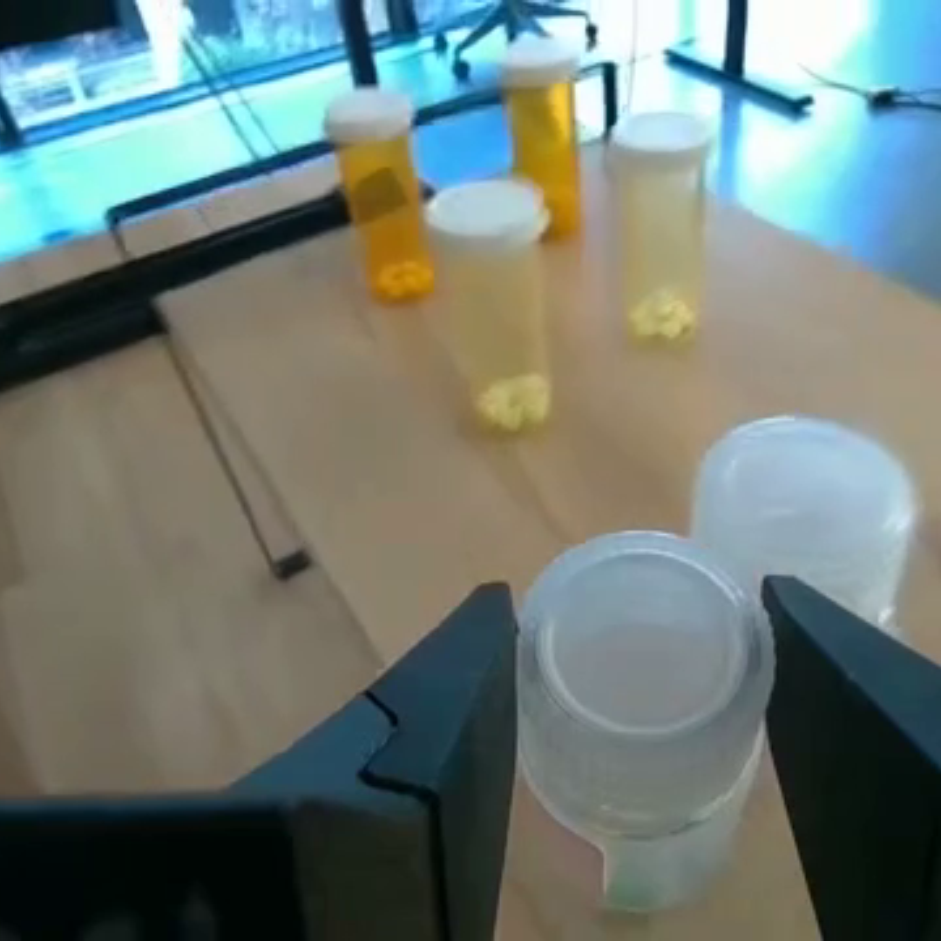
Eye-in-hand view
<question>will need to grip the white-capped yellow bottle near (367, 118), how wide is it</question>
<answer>~2.2 cm.</answer>
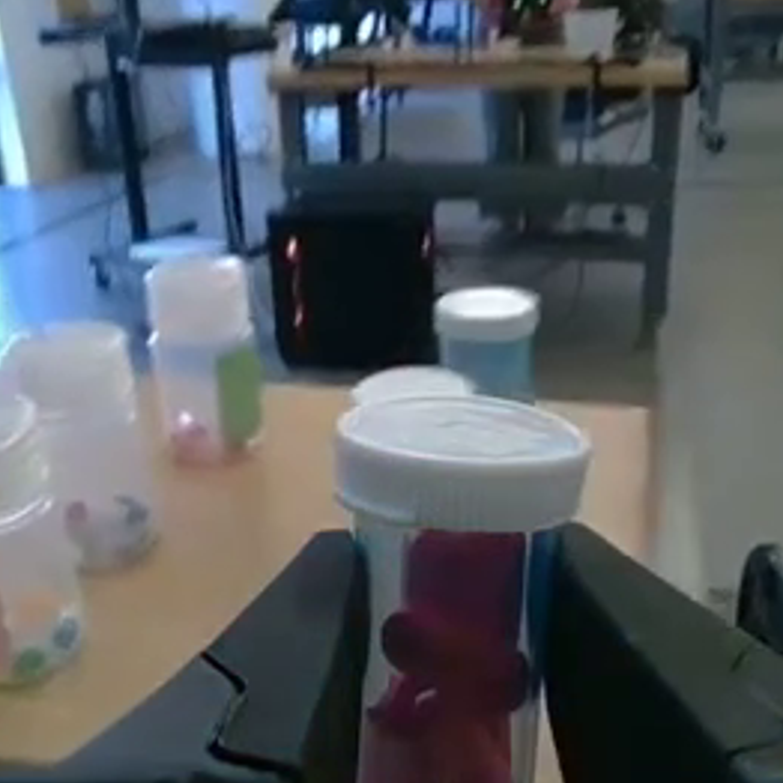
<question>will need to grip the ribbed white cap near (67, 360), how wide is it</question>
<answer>~3.1 cm.</answer>
